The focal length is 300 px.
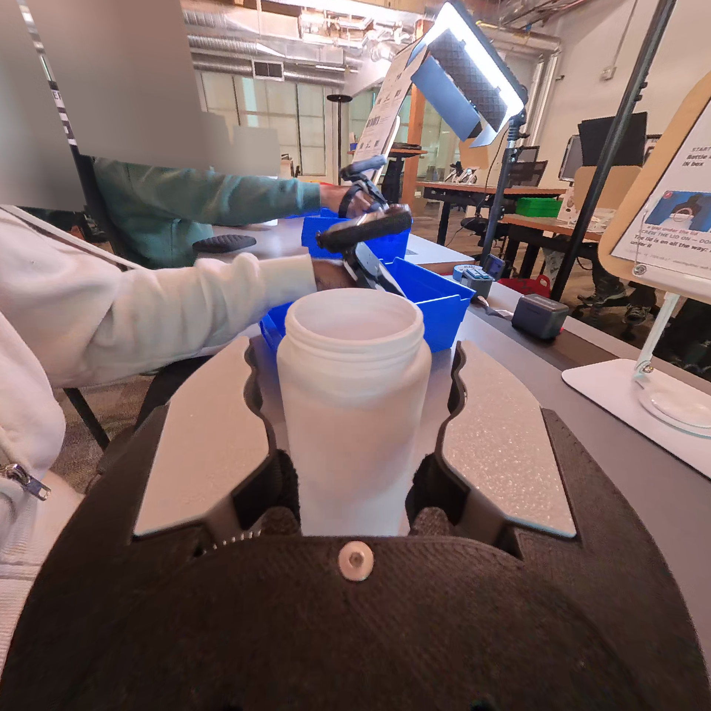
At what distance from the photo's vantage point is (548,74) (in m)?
4.377

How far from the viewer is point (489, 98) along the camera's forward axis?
0.684 meters

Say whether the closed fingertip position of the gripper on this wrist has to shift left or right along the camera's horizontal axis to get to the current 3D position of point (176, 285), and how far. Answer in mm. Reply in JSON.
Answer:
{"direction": "left", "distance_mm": 211}

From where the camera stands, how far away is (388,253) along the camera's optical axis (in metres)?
0.805

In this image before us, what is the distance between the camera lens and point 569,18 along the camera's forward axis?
162.13 inches

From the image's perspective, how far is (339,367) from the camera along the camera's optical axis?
0.113 m

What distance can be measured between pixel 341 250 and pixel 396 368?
33.1 centimetres

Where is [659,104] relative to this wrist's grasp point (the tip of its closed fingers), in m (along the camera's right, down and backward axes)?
(3.501, -2.886, -3.291)

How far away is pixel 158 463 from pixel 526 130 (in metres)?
6.624

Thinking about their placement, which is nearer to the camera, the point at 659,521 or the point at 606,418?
the point at 659,521

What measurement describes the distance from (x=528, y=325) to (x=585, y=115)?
221.33 inches

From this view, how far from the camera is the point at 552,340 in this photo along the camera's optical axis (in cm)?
53.6

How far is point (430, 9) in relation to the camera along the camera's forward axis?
3.771 metres

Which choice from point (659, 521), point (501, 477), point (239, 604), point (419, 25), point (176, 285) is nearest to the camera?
point (239, 604)

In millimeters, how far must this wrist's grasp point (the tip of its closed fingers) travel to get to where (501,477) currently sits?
91

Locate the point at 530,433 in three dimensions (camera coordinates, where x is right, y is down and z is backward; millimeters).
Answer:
(47, 21, -79)

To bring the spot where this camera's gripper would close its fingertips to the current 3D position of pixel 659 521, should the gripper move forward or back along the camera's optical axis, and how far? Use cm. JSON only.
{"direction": "forward", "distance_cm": 11.6}

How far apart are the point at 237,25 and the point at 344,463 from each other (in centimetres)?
711.6

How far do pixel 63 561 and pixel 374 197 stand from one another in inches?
30.51

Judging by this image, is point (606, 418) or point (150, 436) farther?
point (606, 418)

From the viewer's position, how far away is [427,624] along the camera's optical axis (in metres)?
0.043

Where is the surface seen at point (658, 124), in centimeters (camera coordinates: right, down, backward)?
(353.9, -269.6, -348.3)

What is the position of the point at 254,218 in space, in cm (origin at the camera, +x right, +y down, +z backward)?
(-25.8, -35.0, -76.3)

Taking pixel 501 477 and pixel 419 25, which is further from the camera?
pixel 419 25

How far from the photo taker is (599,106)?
3963 millimetres

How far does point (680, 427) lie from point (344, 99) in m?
5.893

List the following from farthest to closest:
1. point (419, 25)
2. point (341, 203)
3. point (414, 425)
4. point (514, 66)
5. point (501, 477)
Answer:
point (514, 66), point (419, 25), point (341, 203), point (414, 425), point (501, 477)
